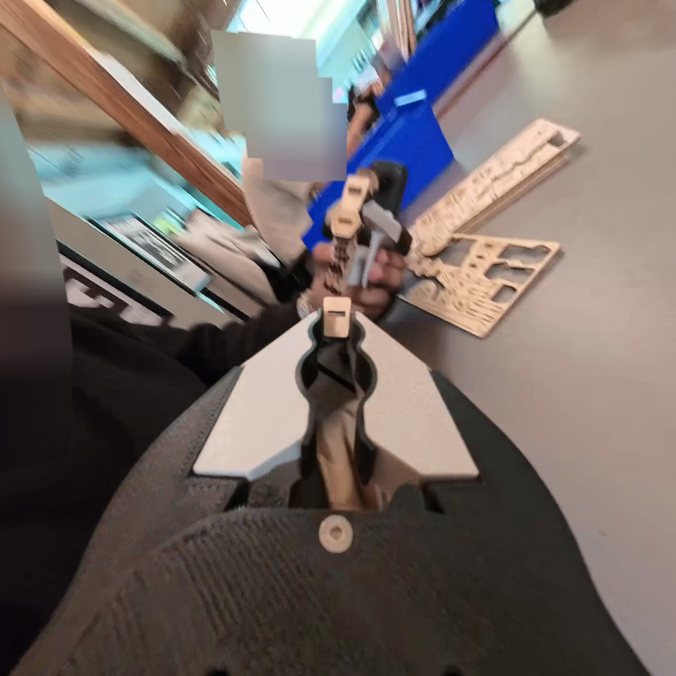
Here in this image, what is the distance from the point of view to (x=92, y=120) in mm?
3685

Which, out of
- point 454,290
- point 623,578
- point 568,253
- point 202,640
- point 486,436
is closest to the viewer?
point 202,640

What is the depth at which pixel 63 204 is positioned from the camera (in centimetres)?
320.8

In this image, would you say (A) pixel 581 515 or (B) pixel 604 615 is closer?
(B) pixel 604 615

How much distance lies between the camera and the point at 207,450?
6.8cm

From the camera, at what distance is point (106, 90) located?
1.423 m

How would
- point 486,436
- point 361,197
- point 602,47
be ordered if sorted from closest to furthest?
point 486,436 → point 361,197 → point 602,47

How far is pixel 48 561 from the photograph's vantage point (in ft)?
0.638

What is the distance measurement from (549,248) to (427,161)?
1.056 ft

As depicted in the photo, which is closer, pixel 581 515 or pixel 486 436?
pixel 486 436

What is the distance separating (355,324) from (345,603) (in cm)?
9.2

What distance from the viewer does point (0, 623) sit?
0.169 meters

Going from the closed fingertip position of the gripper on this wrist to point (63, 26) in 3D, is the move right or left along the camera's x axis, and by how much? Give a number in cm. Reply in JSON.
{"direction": "left", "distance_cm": 128.9}

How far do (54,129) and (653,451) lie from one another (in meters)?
5.591

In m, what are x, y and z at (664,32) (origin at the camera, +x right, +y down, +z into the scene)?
(0.305, -0.285, 0.265)

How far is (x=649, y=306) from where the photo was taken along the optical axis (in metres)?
0.155

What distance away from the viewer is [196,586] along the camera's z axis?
0.044 metres

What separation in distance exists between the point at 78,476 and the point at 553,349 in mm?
370

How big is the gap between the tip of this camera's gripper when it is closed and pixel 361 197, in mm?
82

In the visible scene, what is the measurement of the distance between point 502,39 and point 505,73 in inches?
8.57

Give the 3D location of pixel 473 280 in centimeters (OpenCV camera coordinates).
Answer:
(12.4, -5.3, 26.0)

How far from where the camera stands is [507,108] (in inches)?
16.61

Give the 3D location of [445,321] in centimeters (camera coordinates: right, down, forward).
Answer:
(10.1, -1.6, 26.6)

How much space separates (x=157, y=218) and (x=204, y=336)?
486.0cm

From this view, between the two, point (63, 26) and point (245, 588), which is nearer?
point (245, 588)

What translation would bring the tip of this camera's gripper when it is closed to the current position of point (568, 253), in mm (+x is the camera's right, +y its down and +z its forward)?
(171, -48, 58)

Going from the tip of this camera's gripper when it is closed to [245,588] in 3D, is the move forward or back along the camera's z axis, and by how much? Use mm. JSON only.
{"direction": "back", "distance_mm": 109}
